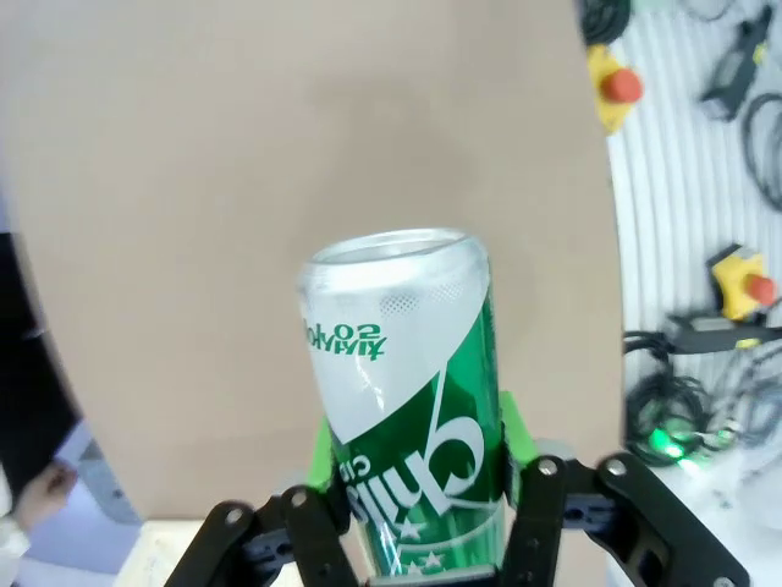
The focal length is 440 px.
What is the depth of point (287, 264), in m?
0.376
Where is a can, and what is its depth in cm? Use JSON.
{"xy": [397, 311], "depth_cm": 9.7}
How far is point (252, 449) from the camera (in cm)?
42.7
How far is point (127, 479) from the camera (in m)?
0.444
